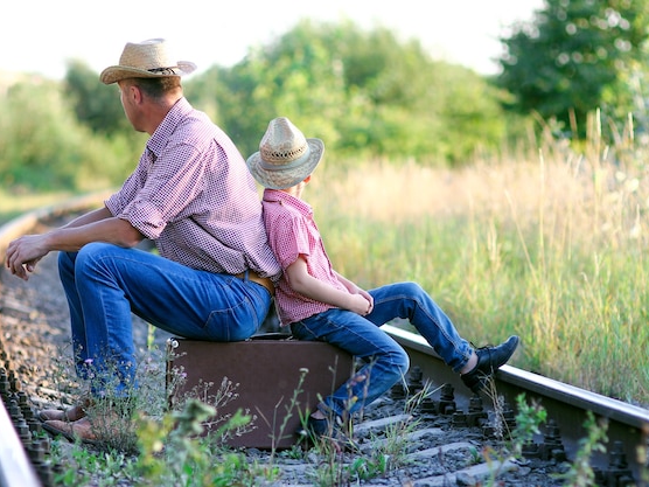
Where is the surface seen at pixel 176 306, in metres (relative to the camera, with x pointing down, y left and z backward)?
(0.25, 0.58, -7.95)

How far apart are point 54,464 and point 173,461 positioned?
2.92 feet

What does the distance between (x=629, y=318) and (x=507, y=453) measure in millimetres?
2996

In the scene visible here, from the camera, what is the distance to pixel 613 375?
9.38 metres

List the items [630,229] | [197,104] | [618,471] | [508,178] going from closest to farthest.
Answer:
[618,471] < [630,229] < [508,178] < [197,104]

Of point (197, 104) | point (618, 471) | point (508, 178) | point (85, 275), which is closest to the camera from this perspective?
point (618, 471)

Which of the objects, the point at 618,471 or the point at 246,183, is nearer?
the point at 618,471

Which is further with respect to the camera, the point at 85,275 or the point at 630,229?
the point at 630,229

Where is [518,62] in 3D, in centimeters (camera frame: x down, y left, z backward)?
(-504, -542, -5688)

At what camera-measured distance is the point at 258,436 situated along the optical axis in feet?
26.7

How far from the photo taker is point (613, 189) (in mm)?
13792

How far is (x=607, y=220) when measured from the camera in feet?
40.9

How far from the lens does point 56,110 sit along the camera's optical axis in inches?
2809

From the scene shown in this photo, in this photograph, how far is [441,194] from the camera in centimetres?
2355

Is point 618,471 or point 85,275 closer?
point 618,471

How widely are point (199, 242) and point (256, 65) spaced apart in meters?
37.6

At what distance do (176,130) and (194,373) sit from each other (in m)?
0.96

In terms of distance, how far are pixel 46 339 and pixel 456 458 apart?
6791 millimetres

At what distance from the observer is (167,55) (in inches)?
323

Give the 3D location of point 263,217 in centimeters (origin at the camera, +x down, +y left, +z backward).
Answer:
(-11, 25, -842)

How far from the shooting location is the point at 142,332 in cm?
1461

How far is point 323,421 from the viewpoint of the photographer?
316 inches

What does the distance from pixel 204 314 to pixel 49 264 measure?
16361mm
